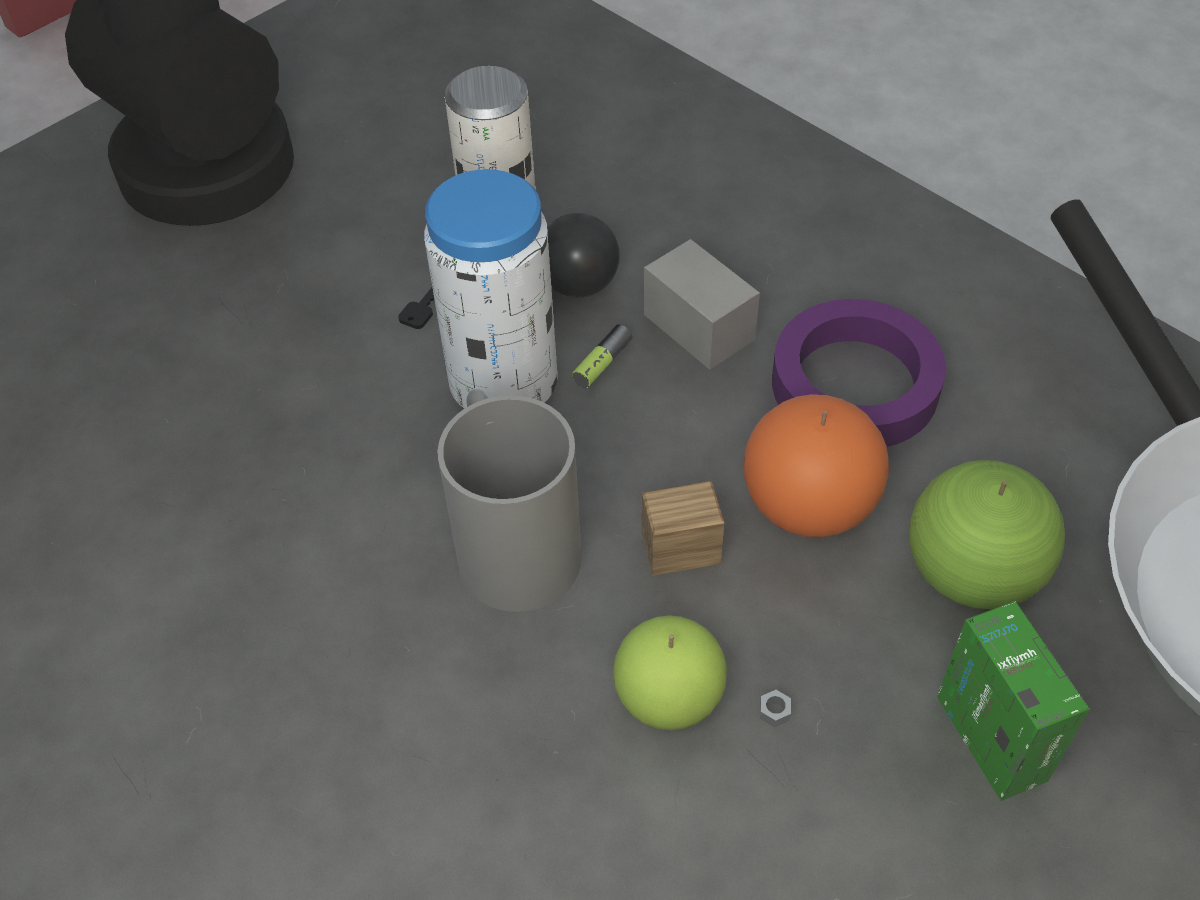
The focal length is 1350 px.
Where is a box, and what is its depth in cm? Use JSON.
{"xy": [700, 303], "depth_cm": 85.6}
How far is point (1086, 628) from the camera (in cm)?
75.8
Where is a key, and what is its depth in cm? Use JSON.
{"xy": [417, 312], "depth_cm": 91.6}
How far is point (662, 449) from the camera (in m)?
0.843
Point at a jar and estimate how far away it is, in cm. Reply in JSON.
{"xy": [492, 285], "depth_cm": 76.0}
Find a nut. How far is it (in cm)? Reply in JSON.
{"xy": [778, 700], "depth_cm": 73.0}
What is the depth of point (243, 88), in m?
0.930
